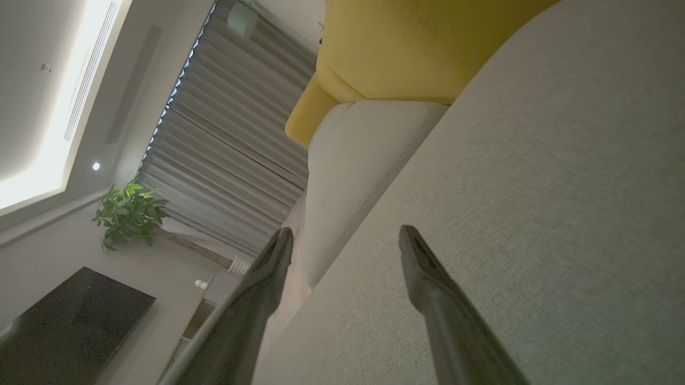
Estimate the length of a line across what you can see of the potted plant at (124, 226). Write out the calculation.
Physical size ≈ 70.8 cm
Endpoints: (111, 250), (144, 191)
Size in the image = √((144 - 111)² + (250 - 191)²) = 68 px
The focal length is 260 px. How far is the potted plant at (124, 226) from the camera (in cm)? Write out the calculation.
Distance = focal length × physical size / size in the image = 260 × 70.8 / 68 = 270.7 cm
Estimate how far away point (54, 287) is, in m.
2.114
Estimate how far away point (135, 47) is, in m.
2.512
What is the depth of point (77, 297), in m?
2.098
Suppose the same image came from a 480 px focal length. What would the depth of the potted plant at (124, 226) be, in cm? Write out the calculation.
Distance = focal length × physical size / size in the image = 480 × 70.8 / 68 = 499.8 cm
